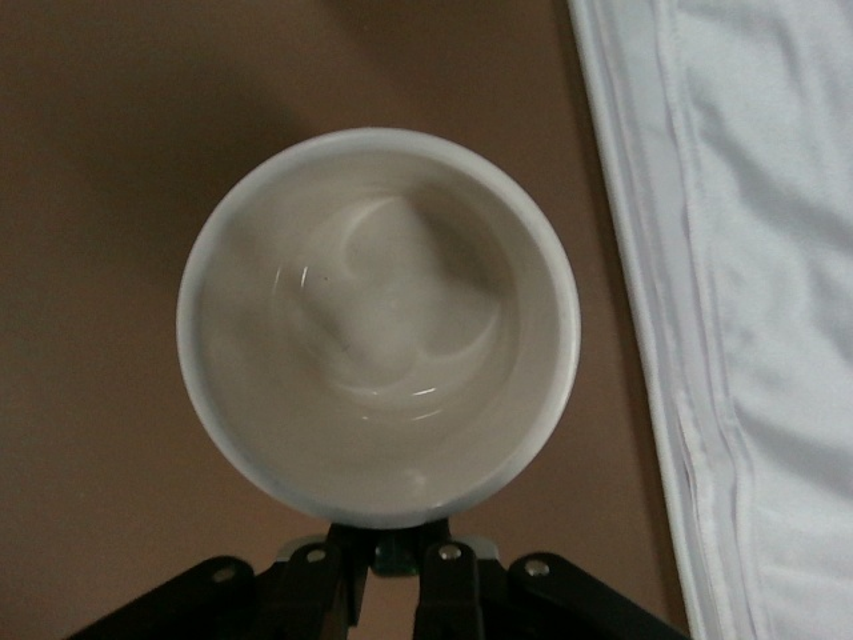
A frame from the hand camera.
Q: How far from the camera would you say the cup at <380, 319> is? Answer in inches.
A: 7.7 inches.
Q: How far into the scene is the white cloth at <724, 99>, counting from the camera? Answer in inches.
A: 9.9 inches.
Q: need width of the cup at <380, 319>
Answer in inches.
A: 4.1 inches.
